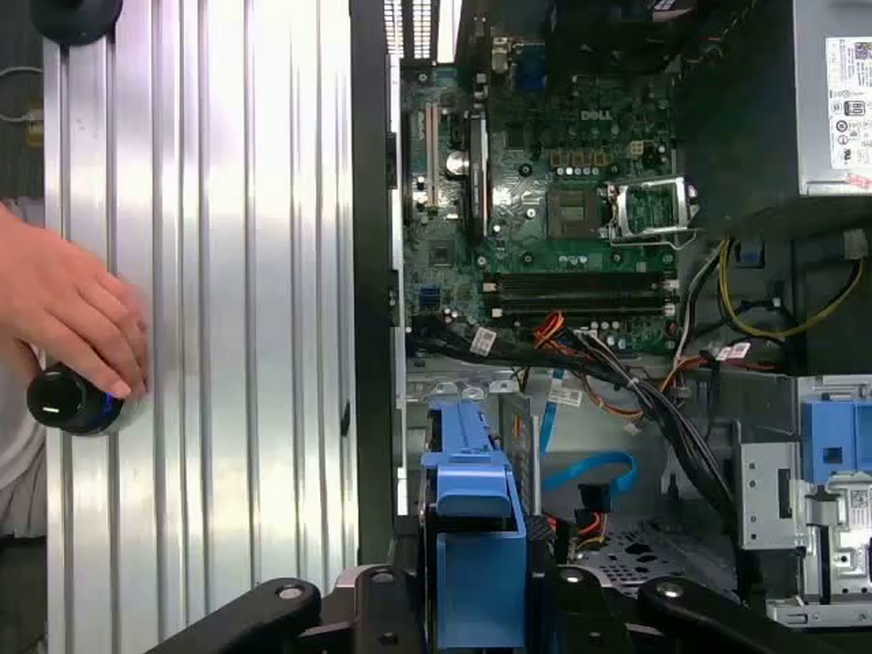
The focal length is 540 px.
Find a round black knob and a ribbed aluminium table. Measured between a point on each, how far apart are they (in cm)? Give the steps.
Round black knob: at (67, 403), depth ≈ 40.7 cm
Ribbed aluminium table: at (244, 339), depth ≈ 46.5 cm
Difference in the image plane ≈ 12.6 cm
Depth difference = 46.5 - 40.7 = 5.8 cm
Distance = √(difference in the image plane² + depth difference²) = √(12.6² + 5.8²) = 13.9 cm
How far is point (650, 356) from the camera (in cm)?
45.6
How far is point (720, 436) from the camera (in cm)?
39.1
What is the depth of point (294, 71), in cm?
47.1
